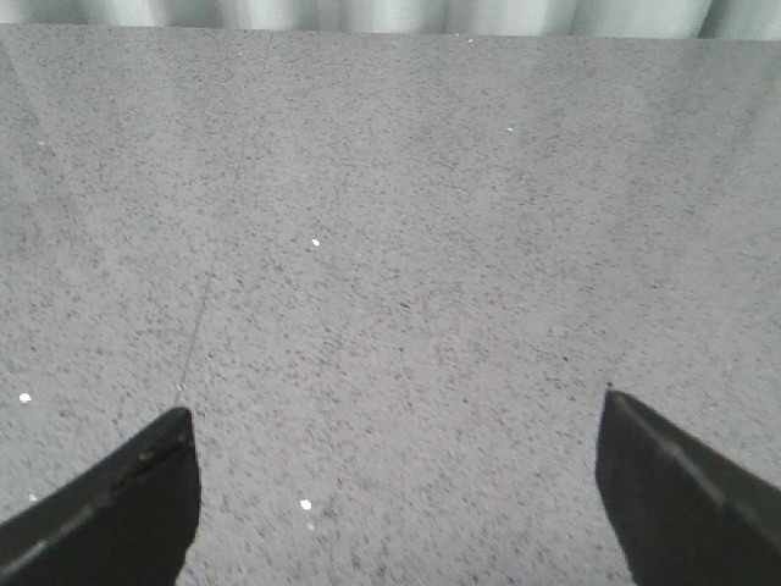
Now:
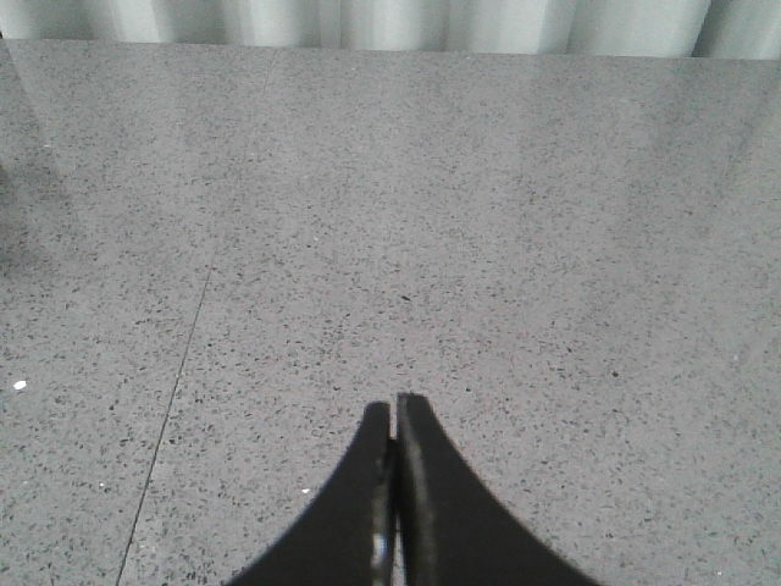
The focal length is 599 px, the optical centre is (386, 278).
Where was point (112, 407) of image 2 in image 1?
[116, 421]
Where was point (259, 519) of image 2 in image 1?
[261, 534]
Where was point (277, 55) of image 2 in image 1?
[274, 40]
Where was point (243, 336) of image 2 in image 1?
[243, 346]
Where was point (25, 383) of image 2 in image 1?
[29, 397]
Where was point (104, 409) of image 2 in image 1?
[108, 423]
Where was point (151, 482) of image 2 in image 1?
hidden
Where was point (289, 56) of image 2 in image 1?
[286, 41]
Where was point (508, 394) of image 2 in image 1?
[504, 406]
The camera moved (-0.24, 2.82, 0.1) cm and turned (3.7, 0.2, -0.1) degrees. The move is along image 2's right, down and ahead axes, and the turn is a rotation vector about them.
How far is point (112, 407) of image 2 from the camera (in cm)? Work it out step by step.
Match in image 1: (116, 421)
Lens distortion: small
With the camera's turn undone = (116, 421) rotated by (-3.7, -0.2, 0.1) degrees = (108, 462)
Parallax in y = 462 − 407 = 55 px
Pixels from centre = 462 − 278 = 184 px
Depth = (focal length × move down − pixels from centre × move ahead) ÷ parallax = (599 × 2.82 − 184 × 0.1) ÷ 55 = (1689.18 − 18.4) ÷ 55 = 1670.78 ÷ 55 = 30.4 cm
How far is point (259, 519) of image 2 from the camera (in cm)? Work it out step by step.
Match in image 1: (261, 534)
Lens distortion: small
With the camera's turn undone = (261, 534) rotated by (-3.7, -0.2, 0.1) degrees = (254, 581)
Parallax in y = 581 − 519 = 62 px
Pixels from centre = 581 − 278 = 303 px
Depth = (focal length × move down − pixels from centre × move ahead) ÷ parallax = (599 × 2.82 − 303 × 0.1) ÷ 62 = (1689.18 − 30.3) ÷ 62 = 1658.88 ÷ 62 = 26.8 cm
